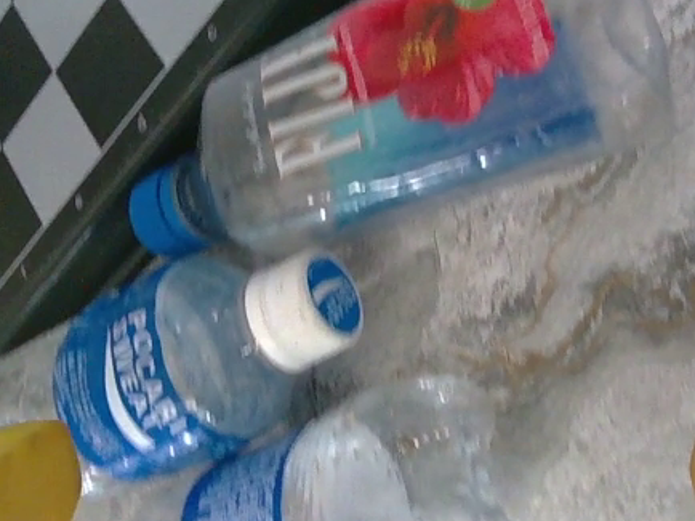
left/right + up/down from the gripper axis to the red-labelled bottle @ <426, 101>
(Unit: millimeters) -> right by 10 millimeters and up by 32 millimeters
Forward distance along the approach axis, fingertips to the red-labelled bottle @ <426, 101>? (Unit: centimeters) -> 7.7 centimeters
